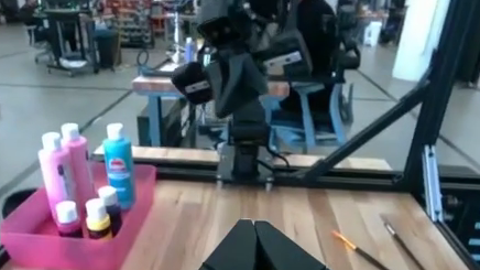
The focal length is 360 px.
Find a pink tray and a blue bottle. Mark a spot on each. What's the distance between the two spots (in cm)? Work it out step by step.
Pink tray: at (34, 245), depth ≈ 51.9 cm
Blue bottle: at (117, 144), depth ≈ 63.8 cm
Difference across the image ≈ 18.1 cm
Depth difference = 63.8 - 51.9 = 11.9 cm
Total distance = √(difference across the image² + depth difference²) = √(18.1² + 11.9²) = 21.7 cm
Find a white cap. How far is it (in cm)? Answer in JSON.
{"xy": [66, 207], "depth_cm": 51.9}
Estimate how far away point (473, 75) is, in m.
5.18
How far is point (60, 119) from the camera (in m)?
3.88
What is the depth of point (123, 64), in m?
5.75
